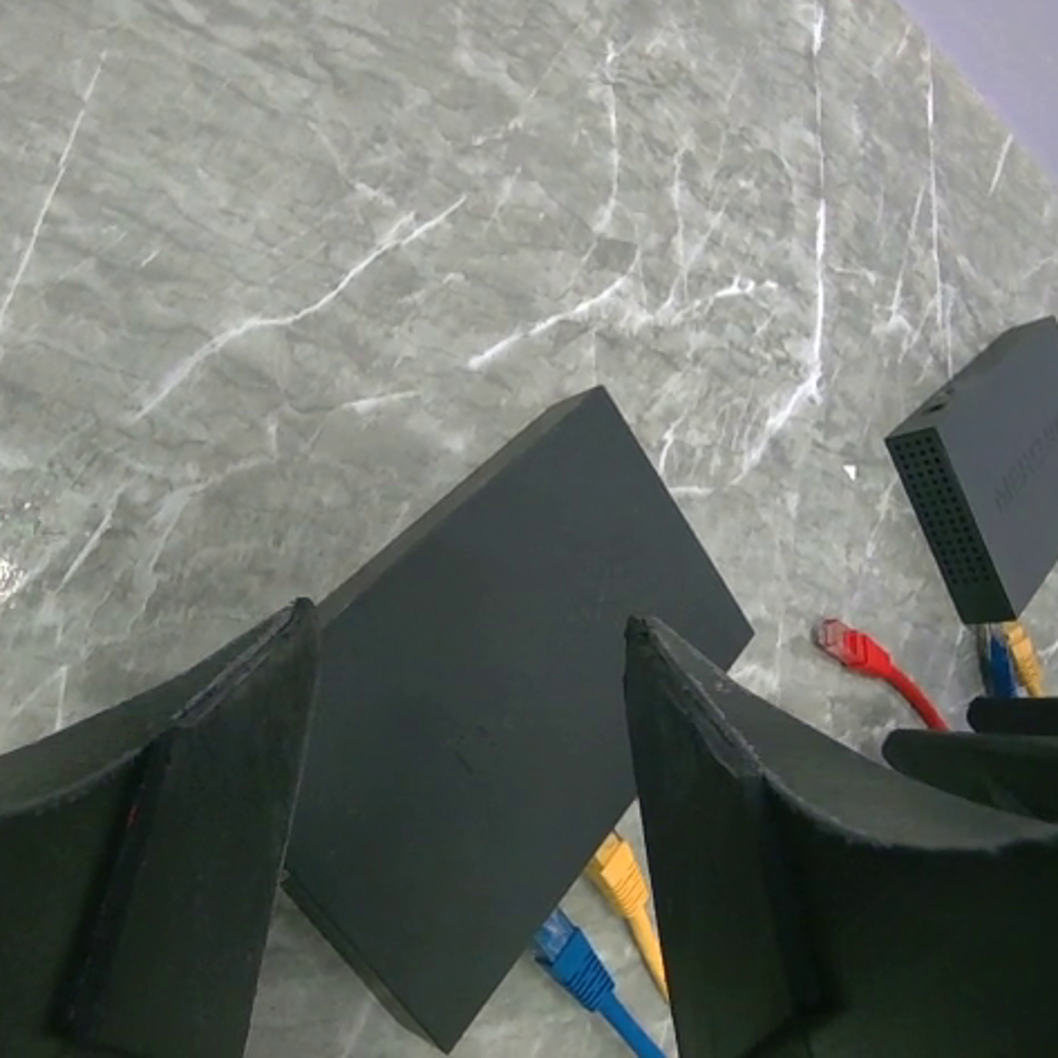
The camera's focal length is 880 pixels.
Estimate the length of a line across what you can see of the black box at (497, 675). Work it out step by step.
Physical span ≈ 16.0 cm
Edges: (318, 926), (650, 462)
Span in pixels = √((650 - 318)² + (926 - 462)²) = 571 px
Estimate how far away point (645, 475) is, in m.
0.273
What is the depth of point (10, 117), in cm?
20.7
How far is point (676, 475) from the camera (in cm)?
31.9
